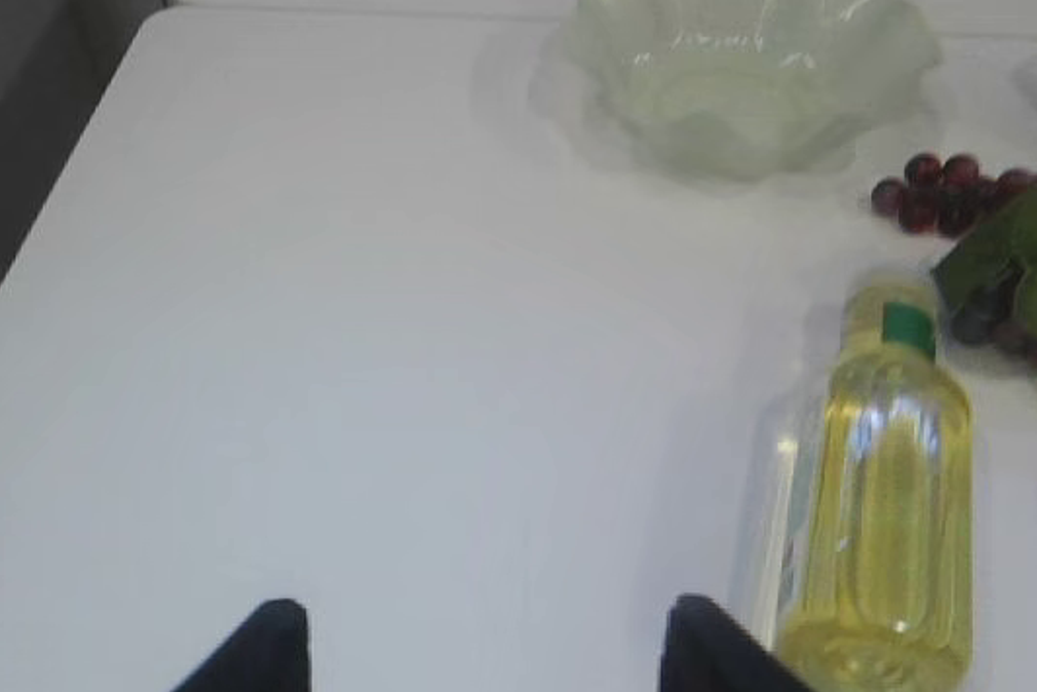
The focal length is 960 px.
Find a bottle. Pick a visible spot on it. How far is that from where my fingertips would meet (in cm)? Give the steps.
Where the fingertips would meet: at (484, 663), depth ≈ 12.0 cm
Bottle: at (876, 632), depth ≈ 33.6 cm
Ahead = object depth − fingertip depth = 33.6 − 12.0 = 21.6 cm
Right of the fingertips ≈ 14.0 cm
Down from the fingertips ≈ 4.5 cm
Straight-line distance = √(ahead² + right² + down²) = √(21.6² + 14.0² + 4.5²) = 26.1 cm
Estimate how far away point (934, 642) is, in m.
0.334
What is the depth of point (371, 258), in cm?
52.9
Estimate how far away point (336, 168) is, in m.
0.578
